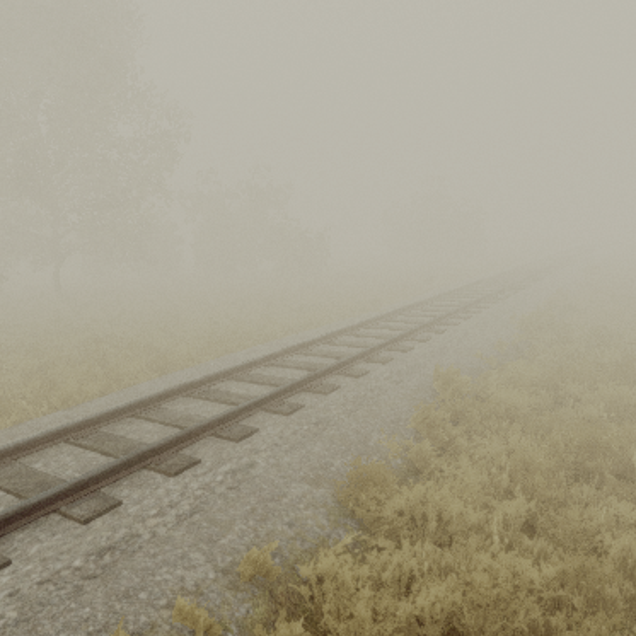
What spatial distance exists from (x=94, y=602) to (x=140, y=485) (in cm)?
176

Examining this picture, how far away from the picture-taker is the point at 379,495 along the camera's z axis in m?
5.78

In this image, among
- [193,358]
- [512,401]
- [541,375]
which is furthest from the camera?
[193,358]

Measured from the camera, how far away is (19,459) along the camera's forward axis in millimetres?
6297

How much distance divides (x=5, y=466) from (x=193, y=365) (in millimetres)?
6334

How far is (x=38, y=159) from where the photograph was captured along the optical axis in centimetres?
2336

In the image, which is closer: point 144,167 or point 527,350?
point 527,350

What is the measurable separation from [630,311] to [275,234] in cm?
2185

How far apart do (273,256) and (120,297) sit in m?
13.7

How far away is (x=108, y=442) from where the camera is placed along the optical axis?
22.1 ft

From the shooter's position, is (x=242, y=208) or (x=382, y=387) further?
(x=242, y=208)

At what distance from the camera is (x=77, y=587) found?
415 cm

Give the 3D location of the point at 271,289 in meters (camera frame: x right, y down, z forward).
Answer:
(-2.63, -1.51, 29.27)

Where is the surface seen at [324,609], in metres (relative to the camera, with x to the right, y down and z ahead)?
(0.03, 2.26, 4.17)

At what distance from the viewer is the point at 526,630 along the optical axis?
13.7 feet

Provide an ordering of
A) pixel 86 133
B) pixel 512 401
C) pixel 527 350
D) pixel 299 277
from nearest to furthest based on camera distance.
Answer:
pixel 512 401, pixel 527 350, pixel 86 133, pixel 299 277

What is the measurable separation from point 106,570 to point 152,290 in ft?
85.0

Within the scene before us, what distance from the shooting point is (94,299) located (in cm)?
2510

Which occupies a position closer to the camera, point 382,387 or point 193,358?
point 382,387

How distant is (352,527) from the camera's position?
577 centimetres

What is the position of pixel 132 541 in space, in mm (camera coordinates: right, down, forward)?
(-1735, 2080, 4780)

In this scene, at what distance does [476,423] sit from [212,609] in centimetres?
555
